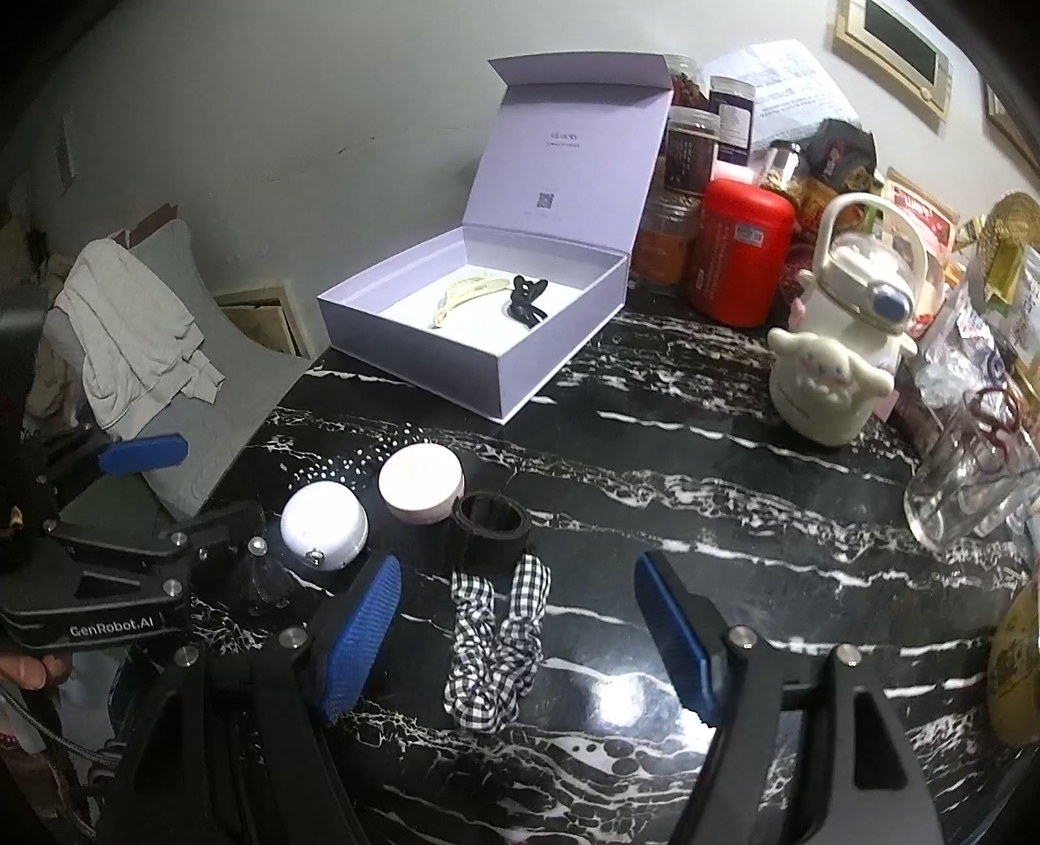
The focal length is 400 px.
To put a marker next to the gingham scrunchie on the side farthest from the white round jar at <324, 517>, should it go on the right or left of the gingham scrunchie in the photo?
Right
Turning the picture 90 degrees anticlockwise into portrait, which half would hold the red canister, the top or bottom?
Top
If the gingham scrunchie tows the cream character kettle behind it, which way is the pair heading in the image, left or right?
Left
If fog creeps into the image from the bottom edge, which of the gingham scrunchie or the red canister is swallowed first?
The gingham scrunchie
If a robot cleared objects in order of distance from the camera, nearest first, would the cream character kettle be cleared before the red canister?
Yes
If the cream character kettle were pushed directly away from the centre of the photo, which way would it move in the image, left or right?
Right
